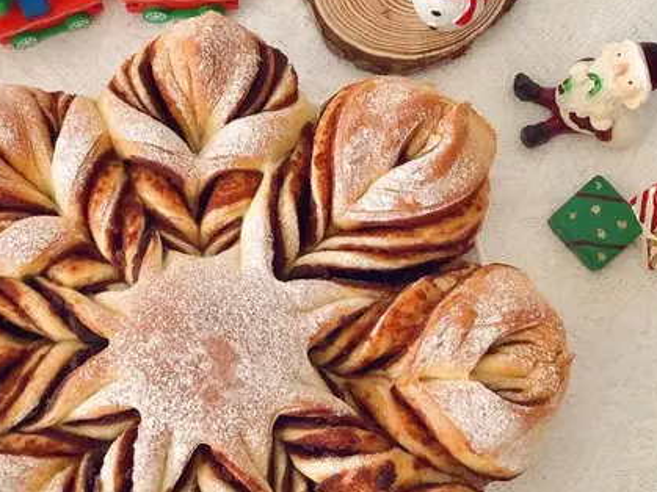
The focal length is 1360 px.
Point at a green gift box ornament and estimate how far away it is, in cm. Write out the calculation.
Location: (596, 223)
Endpoints: (588, 267), (604, 177)
Apparent span = √((604 − 588)² + (267 − 177)²) = 91 px
Physical span ≈ 3.6 cm
Distance = focal length × physical span ÷ apparent span = 1360 × 3.6 ÷ 91 = 53.8 cm
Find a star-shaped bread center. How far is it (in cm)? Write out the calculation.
Location: (209, 359)
Endpoints: (71, 419), (353, 287)
Apparent span = √((353 − 71)² + (419 − 287)²) = 311 px
Physical span ≈ 10.1 cm
Distance = focal length × physical span ÷ apparent span = 1360 × 10.1 ÷ 311 = 44.2 cm
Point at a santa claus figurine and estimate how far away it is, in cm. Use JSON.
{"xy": [606, 93], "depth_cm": 51.9}
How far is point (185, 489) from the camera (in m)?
0.440
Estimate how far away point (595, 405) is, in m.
0.541
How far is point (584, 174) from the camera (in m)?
0.552
